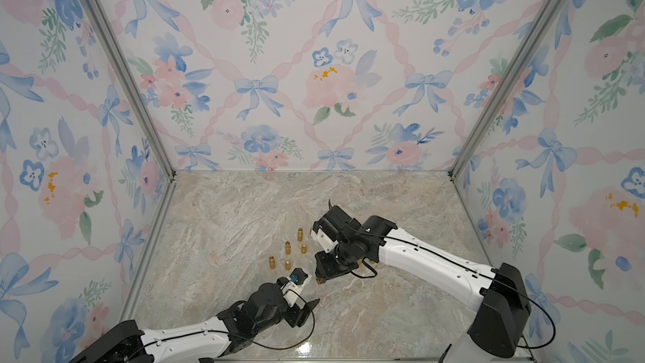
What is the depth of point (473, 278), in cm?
46.7
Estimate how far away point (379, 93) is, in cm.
100.1
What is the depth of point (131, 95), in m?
0.958
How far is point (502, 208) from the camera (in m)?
0.993
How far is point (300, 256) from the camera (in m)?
0.994
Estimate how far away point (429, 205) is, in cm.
112.9
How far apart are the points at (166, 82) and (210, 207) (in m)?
0.446
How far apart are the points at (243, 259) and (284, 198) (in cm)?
29.2
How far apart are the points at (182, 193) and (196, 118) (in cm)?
29.8
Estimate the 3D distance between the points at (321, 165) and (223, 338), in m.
0.830
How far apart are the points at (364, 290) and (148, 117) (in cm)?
93.5
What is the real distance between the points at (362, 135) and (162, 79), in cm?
71.6
